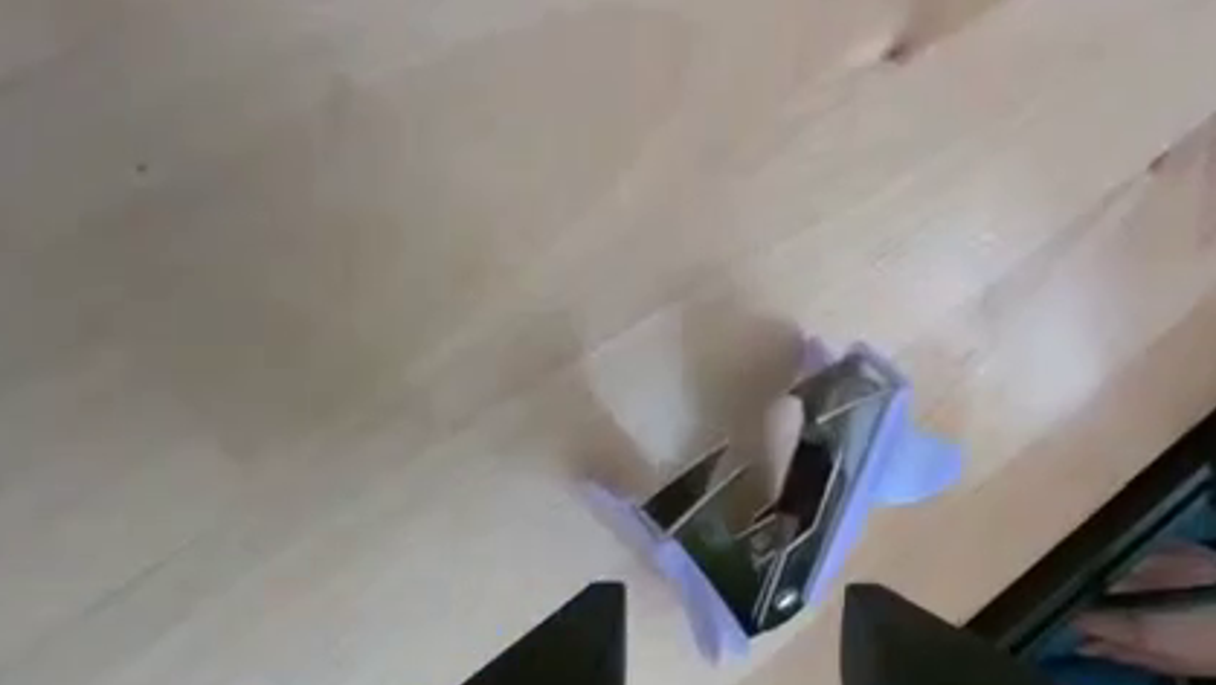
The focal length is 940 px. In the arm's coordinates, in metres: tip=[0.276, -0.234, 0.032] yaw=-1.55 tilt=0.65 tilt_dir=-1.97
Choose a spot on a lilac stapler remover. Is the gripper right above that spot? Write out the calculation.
Lilac stapler remover: pixel (787, 500)
Spot straight below the gripper: (542, 450)
Error right in the picture ≈ 0.033 m
Error up in the picture ≈ -0.012 m
Picture right, in the arm's axes = (cos(yaw), sin(yaw)) = (cos(-1.55), sin(-1.55)) = (0.021, -1.000)
Picture up, in the arm's axes = (-sin(yaw), cos(yaw)) = (1.000, 0.021)
Move = error right × picture right + error up × picture up = 0.033 × (0.021, -1.000) + (-0.012) × (1.000, 0.021) = (-0.011, -0.033) m
Target = tip + move = (0.276, -0.234) + (-0.011, -0.033) = (0.265, -0.267) m
Distance to move = √((-0.011)² + (-0.033)²) = 0.035 m
Lined up (within 0.02 m)? 0.035 ≥ 0.02, so no
